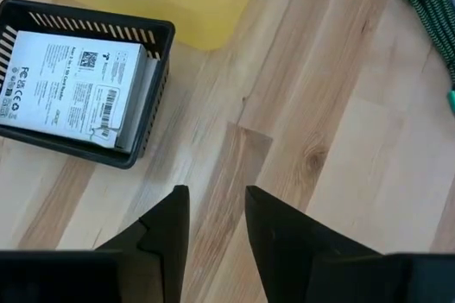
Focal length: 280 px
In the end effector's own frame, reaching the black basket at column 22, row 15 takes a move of 158mm to the left, 84mm up and 165mm forward.
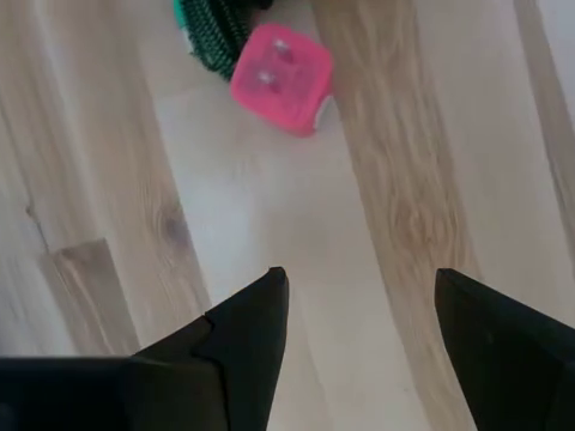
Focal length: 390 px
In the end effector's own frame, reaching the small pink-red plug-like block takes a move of 28mm to the left, 58mm up and 60mm forward.
